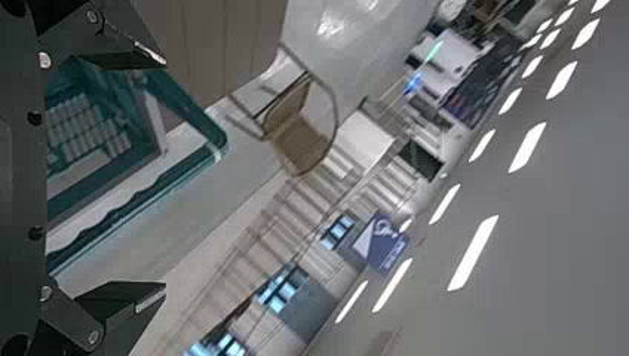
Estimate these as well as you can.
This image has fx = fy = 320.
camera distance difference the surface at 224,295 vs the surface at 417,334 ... 0.76 m
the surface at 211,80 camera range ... 0.65 m
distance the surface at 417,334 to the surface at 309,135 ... 2.86 m
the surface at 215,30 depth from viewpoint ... 0.55 m
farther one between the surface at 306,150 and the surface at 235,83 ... the surface at 306,150
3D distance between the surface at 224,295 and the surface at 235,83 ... 4.31 m
